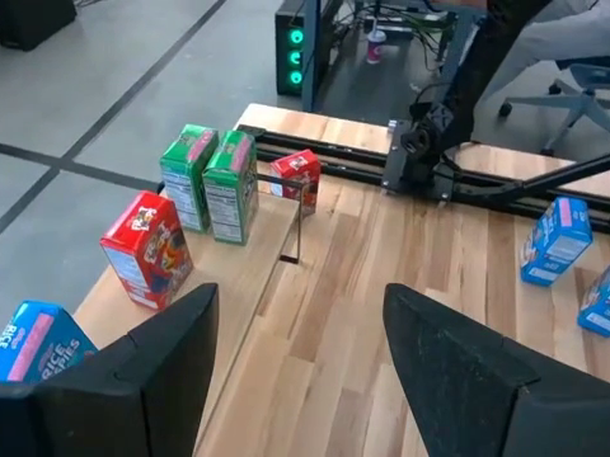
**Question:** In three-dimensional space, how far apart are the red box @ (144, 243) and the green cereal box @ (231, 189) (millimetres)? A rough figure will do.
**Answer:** 112

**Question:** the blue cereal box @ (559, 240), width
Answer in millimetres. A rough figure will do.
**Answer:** 76

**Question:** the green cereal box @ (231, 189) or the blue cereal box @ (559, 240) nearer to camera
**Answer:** green cereal box

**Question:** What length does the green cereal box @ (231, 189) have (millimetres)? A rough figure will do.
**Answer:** 137

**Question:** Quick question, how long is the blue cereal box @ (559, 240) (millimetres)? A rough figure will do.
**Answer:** 139

